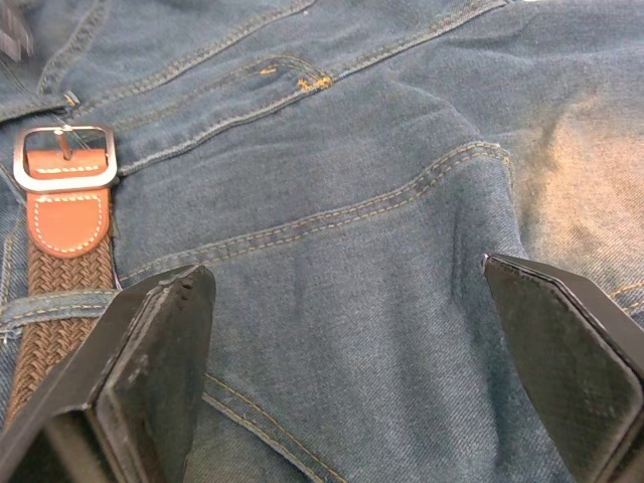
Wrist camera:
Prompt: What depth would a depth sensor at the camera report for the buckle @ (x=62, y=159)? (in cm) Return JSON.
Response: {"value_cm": 15.5}

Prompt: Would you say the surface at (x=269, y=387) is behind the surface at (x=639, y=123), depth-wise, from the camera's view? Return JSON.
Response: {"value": false}

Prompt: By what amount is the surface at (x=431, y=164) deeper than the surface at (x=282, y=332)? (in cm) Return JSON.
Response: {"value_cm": 3.5}

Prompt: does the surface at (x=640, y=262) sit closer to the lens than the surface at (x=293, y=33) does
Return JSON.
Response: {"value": true}

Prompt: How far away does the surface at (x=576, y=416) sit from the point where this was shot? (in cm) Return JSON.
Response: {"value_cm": 6.8}

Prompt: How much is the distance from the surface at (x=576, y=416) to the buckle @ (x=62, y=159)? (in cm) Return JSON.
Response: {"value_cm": 18.2}

